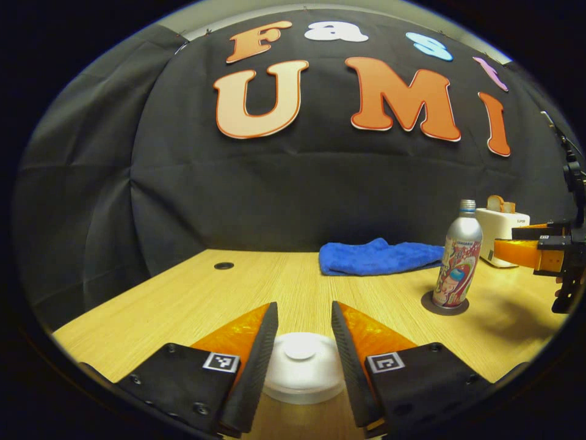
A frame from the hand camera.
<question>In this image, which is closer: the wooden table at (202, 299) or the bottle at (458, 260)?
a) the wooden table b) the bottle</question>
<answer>b</answer>
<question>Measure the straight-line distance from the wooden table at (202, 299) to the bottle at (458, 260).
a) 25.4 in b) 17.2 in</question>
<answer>b</answer>
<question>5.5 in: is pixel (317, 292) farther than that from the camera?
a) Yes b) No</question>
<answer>a</answer>
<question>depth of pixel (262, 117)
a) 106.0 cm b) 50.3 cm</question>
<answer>b</answer>
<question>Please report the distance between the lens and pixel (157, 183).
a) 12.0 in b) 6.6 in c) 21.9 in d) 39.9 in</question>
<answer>c</answer>
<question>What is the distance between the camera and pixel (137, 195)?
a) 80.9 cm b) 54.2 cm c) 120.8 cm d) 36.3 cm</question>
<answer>b</answer>
